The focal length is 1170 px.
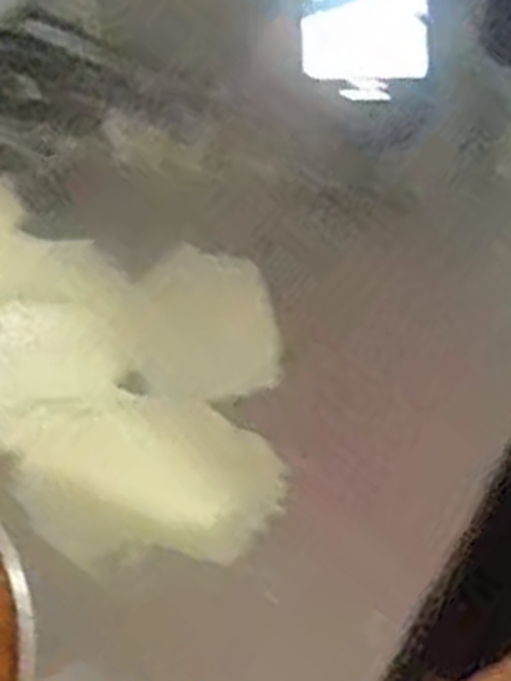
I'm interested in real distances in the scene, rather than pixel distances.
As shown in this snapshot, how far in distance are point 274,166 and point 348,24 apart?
3.59 inches

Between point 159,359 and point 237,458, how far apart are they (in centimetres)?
7.1

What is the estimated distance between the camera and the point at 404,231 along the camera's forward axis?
674mm

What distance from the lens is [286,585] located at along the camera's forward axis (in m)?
0.52

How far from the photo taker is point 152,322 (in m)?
0.61

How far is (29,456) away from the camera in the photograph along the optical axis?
1.832 ft

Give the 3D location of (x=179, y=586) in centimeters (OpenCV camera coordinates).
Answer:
(-3.4, 10.9, 52.5)

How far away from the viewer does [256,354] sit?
0.59 meters

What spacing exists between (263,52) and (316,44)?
3.7 centimetres

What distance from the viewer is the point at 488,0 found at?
75.0 centimetres

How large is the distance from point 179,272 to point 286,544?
17.2 cm

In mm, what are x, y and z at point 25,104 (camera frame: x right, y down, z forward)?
(-148, -153, 749)

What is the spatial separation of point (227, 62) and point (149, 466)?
0.28m

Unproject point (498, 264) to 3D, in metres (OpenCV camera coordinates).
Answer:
(0.139, -0.044, 0.667)

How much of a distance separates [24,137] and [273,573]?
331mm

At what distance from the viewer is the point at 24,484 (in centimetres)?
55.2

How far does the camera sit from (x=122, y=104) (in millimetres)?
739

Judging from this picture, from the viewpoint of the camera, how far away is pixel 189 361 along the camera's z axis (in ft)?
1.95
